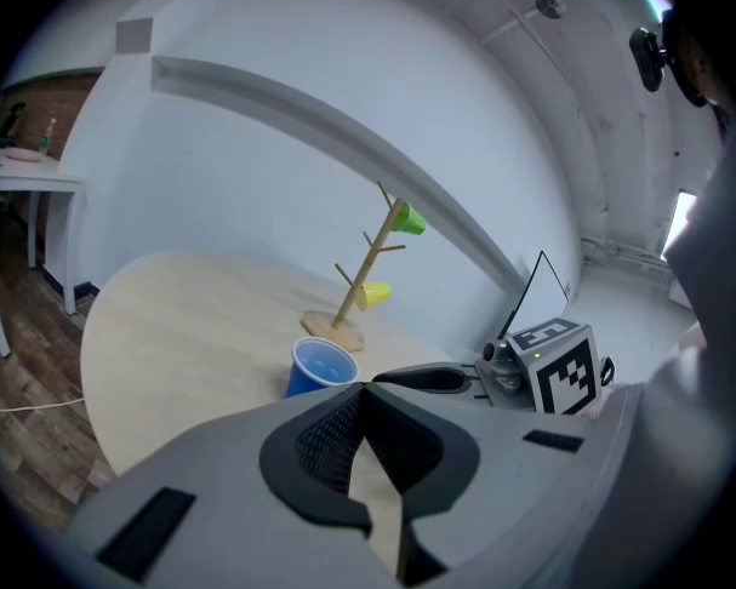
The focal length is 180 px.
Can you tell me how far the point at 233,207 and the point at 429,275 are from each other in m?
1.21

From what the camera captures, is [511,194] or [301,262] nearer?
[301,262]

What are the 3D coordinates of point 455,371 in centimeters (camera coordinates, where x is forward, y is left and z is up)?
(18.0, -9.4, -8.3)

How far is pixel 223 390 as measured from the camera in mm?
151

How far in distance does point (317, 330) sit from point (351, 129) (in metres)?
0.93

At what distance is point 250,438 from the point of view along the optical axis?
48mm

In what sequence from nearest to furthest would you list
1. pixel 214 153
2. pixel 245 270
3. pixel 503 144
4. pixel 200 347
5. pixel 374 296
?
1. pixel 200 347
2. pixel 374 296
3. pixel 245 270
4. pixel 214 153
5. pixel 503 144

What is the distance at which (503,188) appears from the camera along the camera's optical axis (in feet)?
3.34

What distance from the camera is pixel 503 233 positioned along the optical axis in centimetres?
112.8

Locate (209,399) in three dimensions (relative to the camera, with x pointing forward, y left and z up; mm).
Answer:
(132, 155, -105)

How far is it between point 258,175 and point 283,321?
31.11 inches

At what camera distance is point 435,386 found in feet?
0.62

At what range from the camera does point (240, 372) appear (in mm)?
186

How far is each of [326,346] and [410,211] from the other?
308mm

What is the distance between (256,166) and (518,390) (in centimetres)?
109.5

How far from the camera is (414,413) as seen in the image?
0.228 ft

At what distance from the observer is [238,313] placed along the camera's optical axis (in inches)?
11.44

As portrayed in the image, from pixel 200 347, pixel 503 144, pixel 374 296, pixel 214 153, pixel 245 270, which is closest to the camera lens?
pixel 200 347

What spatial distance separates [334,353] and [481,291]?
5.253 ft

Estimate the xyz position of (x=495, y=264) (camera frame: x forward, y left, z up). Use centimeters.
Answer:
(138.8, -109.6, 24.9)

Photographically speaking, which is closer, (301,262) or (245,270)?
(245,270)

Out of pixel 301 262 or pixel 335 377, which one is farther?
pixel 301 262

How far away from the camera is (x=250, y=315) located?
30.6cm
